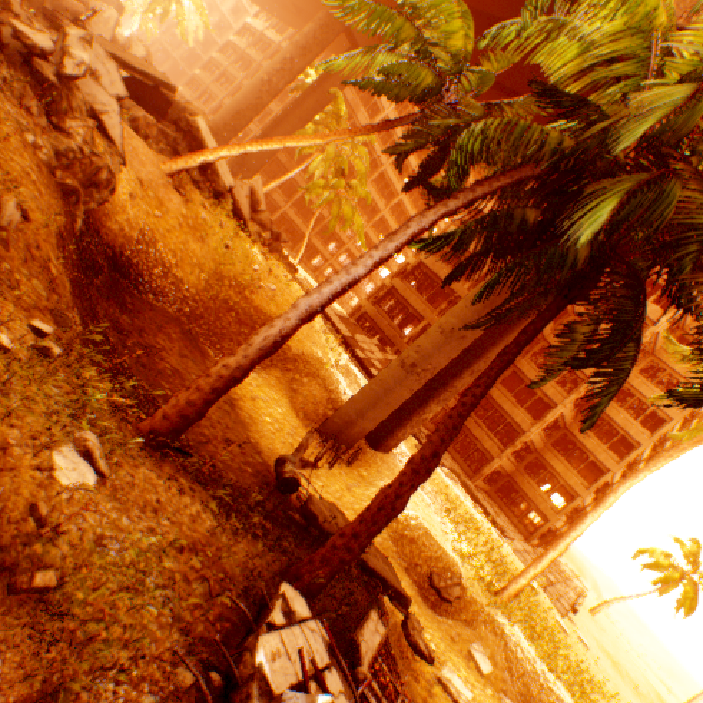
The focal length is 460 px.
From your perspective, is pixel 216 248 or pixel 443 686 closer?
pixel 443 686

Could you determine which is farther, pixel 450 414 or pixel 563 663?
pixel 563 663

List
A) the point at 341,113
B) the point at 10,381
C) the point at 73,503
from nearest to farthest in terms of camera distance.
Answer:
the point at 73,503 → the point at 10,381 → the point at 341,113

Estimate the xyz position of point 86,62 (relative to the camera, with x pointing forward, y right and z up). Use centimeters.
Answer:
(1191, -620, 679)

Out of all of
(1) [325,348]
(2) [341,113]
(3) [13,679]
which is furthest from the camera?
(2) [341,113]

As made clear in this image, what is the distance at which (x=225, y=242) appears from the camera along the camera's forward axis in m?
18.6

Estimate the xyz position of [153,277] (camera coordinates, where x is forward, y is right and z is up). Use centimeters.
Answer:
(1429, -578, 214)

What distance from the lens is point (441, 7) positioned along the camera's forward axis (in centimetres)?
1071

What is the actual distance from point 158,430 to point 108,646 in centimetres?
321

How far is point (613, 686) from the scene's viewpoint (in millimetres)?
21011

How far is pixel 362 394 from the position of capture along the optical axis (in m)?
18.2

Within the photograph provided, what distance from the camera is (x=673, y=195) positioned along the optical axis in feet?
19.4

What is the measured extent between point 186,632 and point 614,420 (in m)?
37.7

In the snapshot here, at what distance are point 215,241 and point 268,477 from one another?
10169 mm

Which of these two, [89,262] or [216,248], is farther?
[216,248]

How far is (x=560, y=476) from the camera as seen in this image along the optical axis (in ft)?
114

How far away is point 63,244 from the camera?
906cm

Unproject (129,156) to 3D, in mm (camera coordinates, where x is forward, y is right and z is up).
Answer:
(15095, -6708, 5896)

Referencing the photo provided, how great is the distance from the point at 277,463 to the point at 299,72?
30013 millimetres

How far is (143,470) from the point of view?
5433 mm

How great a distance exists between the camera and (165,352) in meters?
12.2

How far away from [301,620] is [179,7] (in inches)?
2093

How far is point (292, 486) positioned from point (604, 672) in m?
22.6
